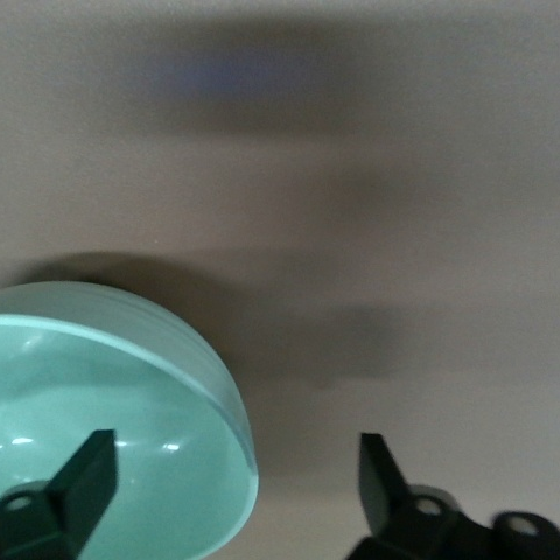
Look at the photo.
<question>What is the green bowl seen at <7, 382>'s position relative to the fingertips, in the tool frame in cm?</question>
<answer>For the jaws to reach the green bowl seen at <7, 382>, they need to travel 9.9 centimetres left, 1.5 centimetres up and 2.5 centimetres forward.</answer>
